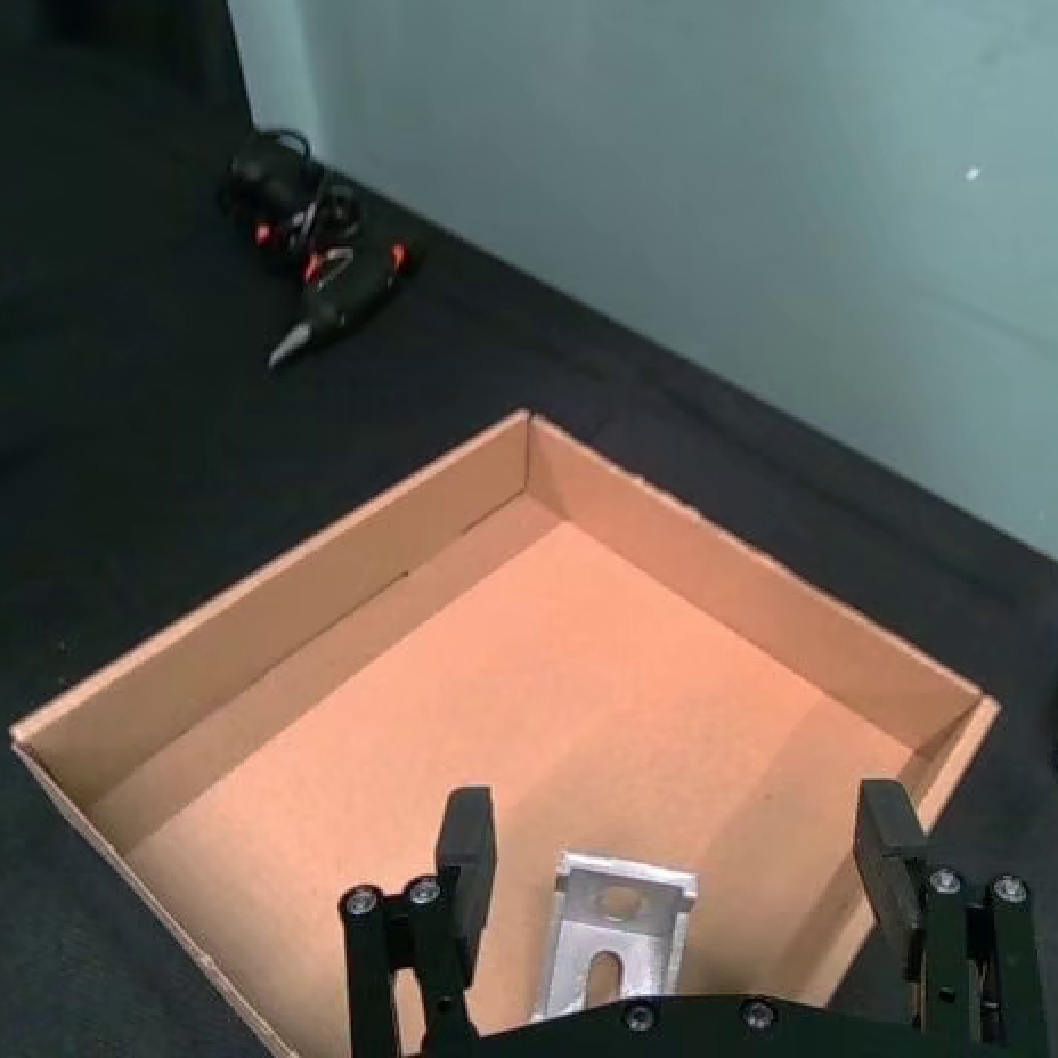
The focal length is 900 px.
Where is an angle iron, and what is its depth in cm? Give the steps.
Pixel: (616, 933)
Edges: (547, 934), (683, 957)
Apparent size = √((683 - 547)² + (957 - 934)²) = 138 px
Real size ≈ 3.7 cm
Distance = focal length · real size / apparent size = 900 · 3.7 / 138 = 24.1 cm
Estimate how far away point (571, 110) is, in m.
0.778
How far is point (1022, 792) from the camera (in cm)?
30.3
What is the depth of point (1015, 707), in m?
0.328
